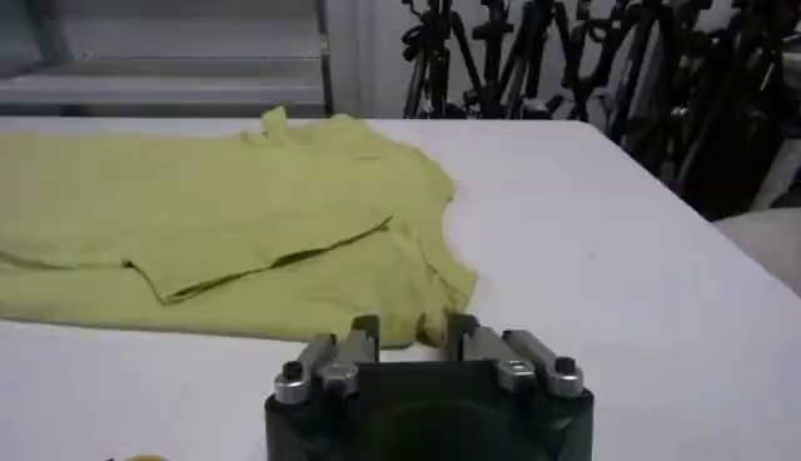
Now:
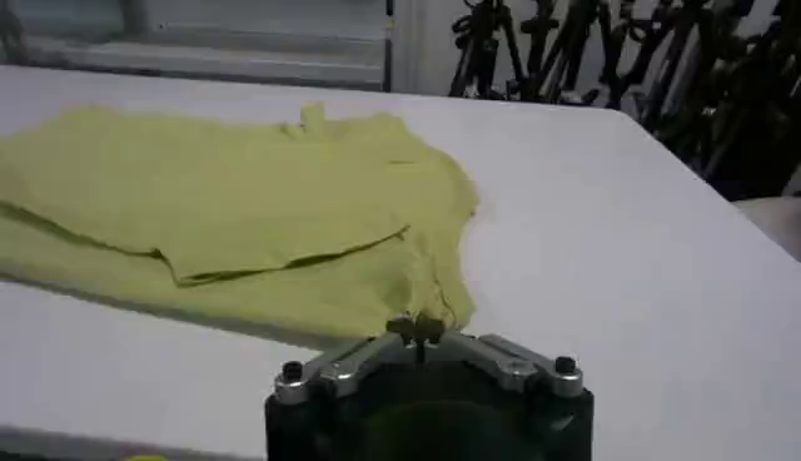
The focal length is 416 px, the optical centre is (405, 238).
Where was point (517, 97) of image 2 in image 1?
[477, 108]
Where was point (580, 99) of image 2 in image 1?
[543, 107]
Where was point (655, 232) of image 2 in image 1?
[641, 300]
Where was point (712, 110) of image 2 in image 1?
[682, 110]
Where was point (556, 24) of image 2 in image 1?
[510, 28]
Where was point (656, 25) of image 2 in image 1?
[616, 24]
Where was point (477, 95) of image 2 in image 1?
[433, 110]
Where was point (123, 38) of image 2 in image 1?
[42, 70]
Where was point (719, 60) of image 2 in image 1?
[683, 57]
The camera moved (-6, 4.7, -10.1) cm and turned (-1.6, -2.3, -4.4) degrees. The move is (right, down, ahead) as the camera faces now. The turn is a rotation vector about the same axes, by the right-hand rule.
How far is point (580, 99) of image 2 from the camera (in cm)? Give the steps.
Match in image 1: (543, 107)
Lens distortion: small
Corrected for the turn = (543, 107) rotated by (1.6, 2.3, 4.4) degrees = (574, 104)
Parallax in x = 574 − 580 = -6 px, too small to triangulate
Depth by eye ≈ 123.0 cm
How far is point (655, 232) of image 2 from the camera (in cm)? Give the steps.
Match in image 1: (641, 300)
Lens distortion: small
Corrected for the turn = (641, 300) rotated by (1.6, 2.3, 4.4) degrees = (657, 308)
Parallax in y = 308 − 232 = 76 px
Pixels from centre = 308 − 238 = 70 px
Depth = (focal length × move down − pixels from centre × move ahead) ÷ parallax = (416 × 4.7 − 70 × (-10.1)) ÷ 76 = (1955.2 − (-707)) ÷ 76 = 2662.2 ÷ 76 = 35.0 cm
